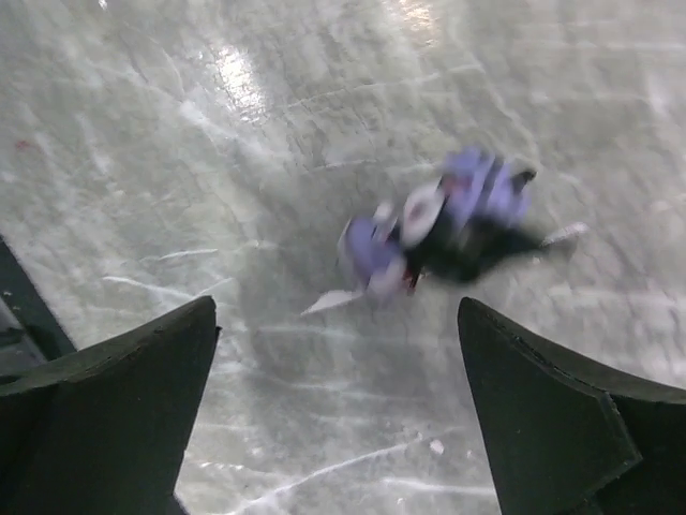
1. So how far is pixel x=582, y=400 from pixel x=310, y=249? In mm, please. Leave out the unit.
110
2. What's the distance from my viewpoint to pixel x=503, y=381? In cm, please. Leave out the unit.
10.4
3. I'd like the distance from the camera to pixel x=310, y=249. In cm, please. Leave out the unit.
16.1
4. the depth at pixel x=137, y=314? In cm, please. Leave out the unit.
17.5
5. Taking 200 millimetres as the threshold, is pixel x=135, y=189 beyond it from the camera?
no
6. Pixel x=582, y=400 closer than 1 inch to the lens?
no
